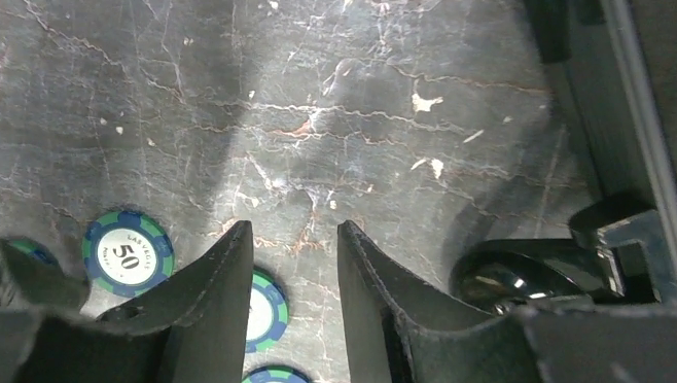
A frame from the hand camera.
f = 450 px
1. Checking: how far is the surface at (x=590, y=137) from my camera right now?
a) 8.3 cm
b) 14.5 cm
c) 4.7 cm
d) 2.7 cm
b
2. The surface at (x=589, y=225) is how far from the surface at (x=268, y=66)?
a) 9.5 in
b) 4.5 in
b
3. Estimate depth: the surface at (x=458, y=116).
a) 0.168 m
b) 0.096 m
a
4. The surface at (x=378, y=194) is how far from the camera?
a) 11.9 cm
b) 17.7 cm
b
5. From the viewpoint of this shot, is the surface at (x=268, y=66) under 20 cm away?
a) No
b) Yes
b
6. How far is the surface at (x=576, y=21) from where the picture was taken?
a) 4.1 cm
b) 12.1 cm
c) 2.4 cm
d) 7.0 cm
b
